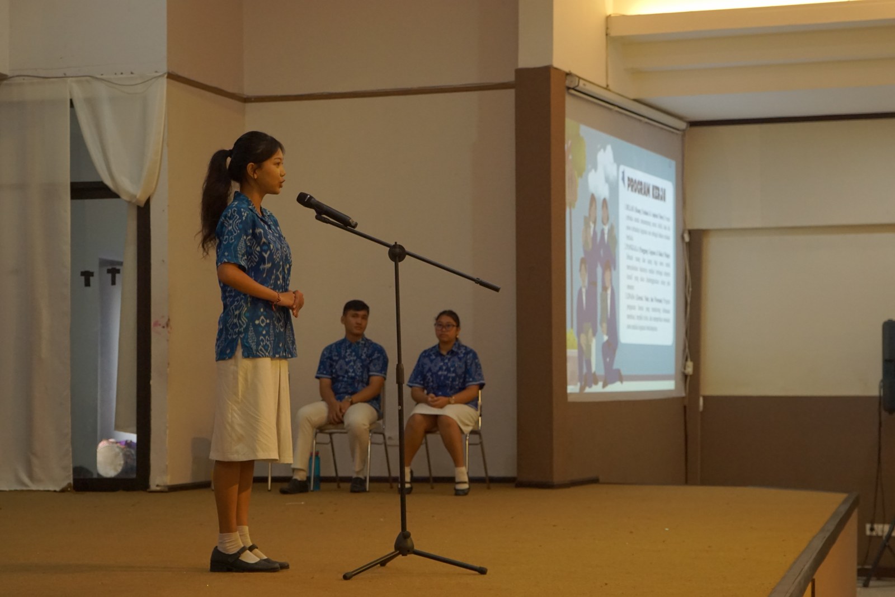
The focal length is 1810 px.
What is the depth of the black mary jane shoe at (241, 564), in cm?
679.8
